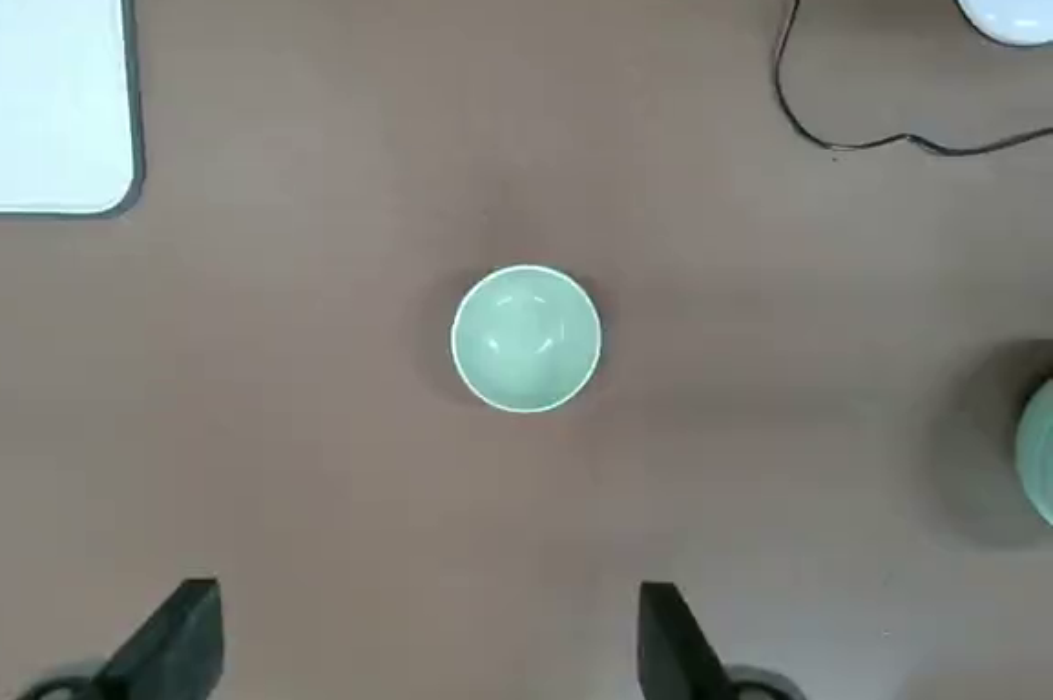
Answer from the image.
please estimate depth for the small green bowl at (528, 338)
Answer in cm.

61.1 centimeters.

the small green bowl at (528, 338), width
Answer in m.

0.124 meters.

